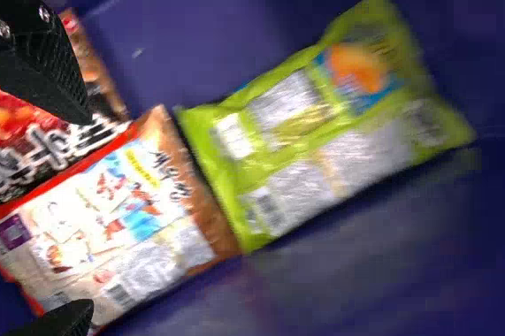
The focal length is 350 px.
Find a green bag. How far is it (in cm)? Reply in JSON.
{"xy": [349, 114], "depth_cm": 32.8}
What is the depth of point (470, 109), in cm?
34.6
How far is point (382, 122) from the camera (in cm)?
33.4
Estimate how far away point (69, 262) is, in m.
0.32
